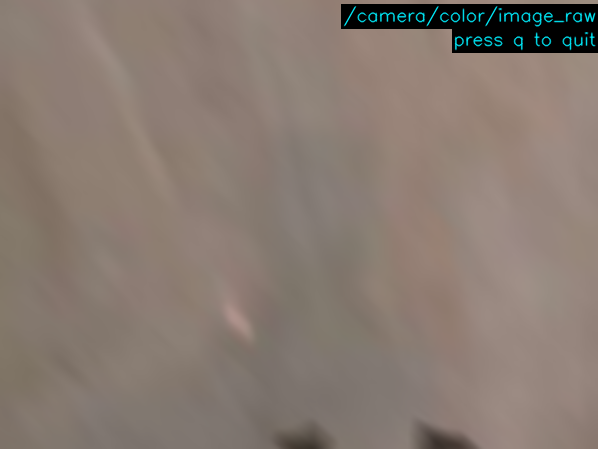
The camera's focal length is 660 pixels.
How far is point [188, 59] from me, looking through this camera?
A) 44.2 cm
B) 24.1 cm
B
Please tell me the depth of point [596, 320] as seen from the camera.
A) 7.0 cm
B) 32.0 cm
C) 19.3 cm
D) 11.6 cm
B
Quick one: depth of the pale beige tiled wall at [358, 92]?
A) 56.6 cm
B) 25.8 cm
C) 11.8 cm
B
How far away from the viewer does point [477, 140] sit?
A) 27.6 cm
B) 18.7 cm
A
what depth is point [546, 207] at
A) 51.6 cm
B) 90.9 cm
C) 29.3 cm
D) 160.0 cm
C
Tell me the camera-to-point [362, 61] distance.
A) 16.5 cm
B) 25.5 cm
B
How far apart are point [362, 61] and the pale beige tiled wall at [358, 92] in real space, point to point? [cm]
0.9 cm
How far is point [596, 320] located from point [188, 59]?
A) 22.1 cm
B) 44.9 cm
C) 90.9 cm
A
